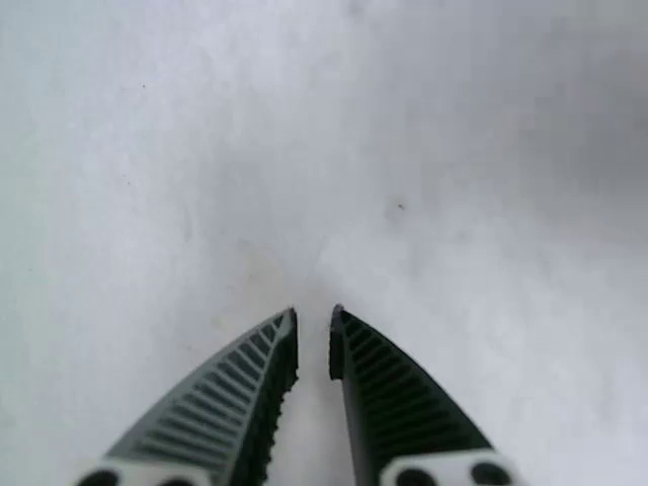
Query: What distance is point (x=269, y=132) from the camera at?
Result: Roughly 16 cm from the viewpoint.
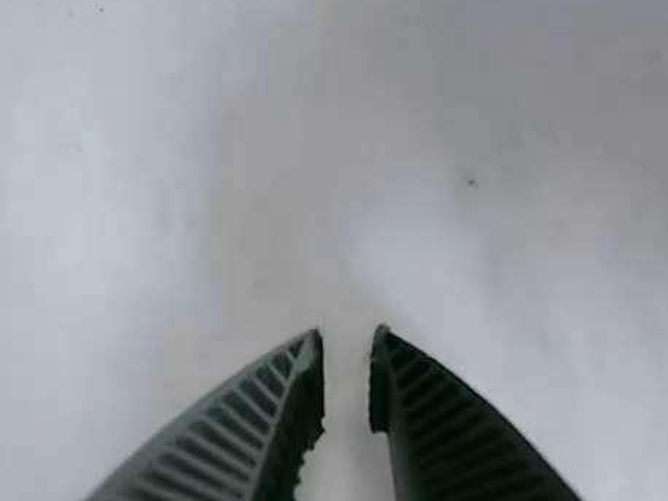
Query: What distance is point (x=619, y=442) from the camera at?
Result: Roughly 12 cm from the viewpoint.
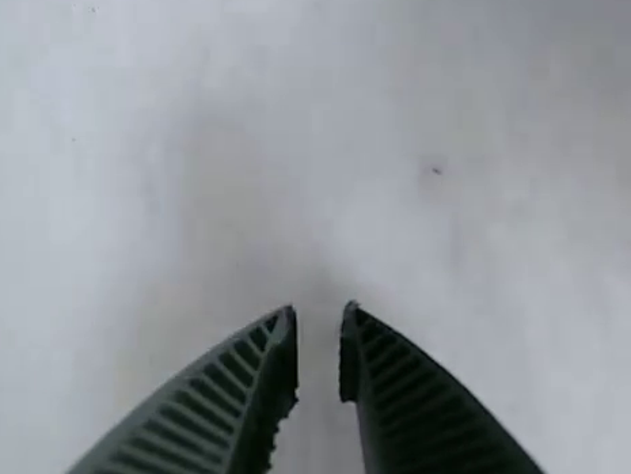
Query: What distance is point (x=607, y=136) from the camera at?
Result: Roughly 12 cm from the viewpoint.
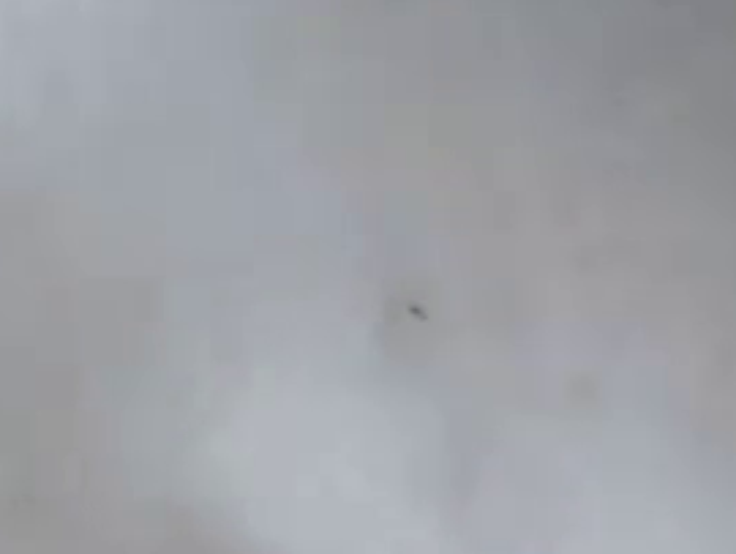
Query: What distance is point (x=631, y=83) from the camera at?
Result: Roughly 13 cm from the viewpoint.
